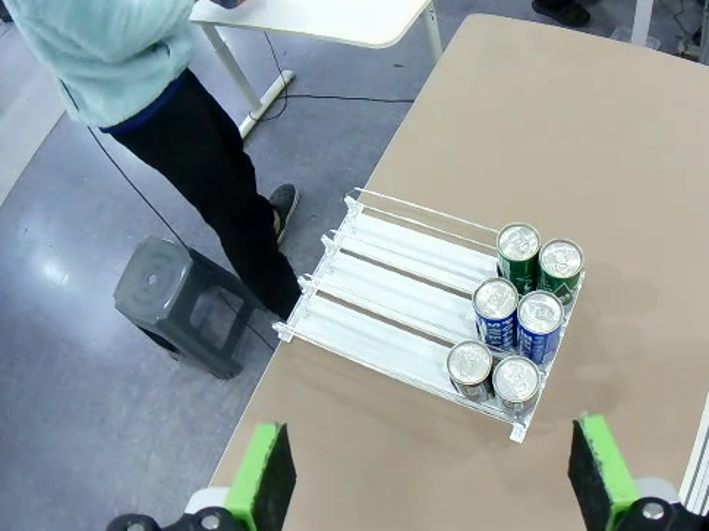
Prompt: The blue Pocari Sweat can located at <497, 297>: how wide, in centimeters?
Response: 4.4

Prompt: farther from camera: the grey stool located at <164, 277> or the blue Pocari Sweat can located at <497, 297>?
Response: grey stool

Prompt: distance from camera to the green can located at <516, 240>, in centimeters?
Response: 61.4

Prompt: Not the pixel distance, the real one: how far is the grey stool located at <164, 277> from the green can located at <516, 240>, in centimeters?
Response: 120.7

